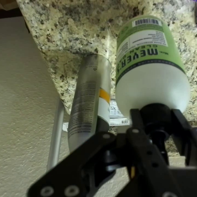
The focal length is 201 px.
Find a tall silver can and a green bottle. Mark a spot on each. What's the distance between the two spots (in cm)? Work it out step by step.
Tall silver can: at (87, 101), depth ≈ 26.1 cm
Green bottle: at (151, 76), depth ≈ 16.2 cm
Offset in the image plane ≈ 7.1 cm
Depth offset = 26.1 − 16.2 = 9.9 cm
Distance = √(offset in the image plane² + depth offset²) = √(7.1² + 9.9²) = 12.2 cm
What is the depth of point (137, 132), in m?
0.12
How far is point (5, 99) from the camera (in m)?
0.59
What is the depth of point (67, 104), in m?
0.42
